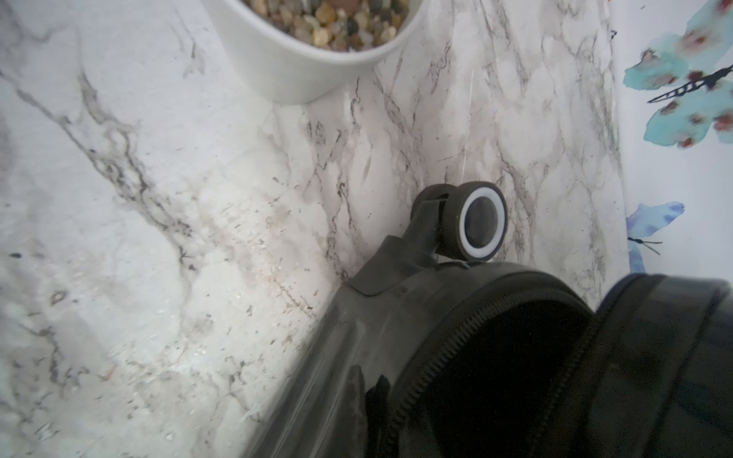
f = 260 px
Camera-wise, the point at 488,27 or the point at 141,421, which is closer? Answer: point at 141,421
Do you think the point at 149,73 or the point at 541,122 is closer to the camera? Answer: point at 149,73
I'm checking: the point at 582,189 further than 19 centimeters from the camera? Answer: Yes.
Distance of the point at 200,339 from the lens? (in centimeters) Number only. Answer: 15.3
If you stretched a string from the point at 541,122 straight to the point at 200,339, how long would it be? (in centimeters) Number only. Answer: 33.9
Give me the range from the camera to the point at 451,205. (in centimeters) Number only. Answer: 16.2
